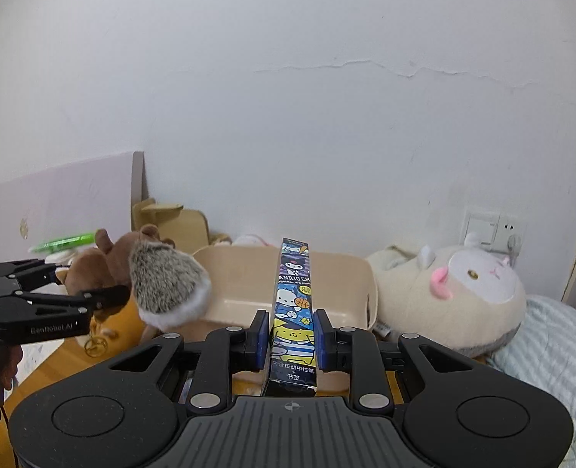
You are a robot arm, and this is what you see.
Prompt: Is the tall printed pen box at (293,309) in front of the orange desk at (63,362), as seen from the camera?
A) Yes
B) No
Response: A

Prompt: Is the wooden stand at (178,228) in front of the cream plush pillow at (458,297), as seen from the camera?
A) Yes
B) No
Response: B

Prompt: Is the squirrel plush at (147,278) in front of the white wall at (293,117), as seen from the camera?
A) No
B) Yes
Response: B

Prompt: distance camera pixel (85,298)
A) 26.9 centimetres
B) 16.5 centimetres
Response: B

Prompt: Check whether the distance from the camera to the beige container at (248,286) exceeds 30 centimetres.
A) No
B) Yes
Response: B

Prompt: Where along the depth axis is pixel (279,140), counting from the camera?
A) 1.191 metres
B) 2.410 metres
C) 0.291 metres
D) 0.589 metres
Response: D

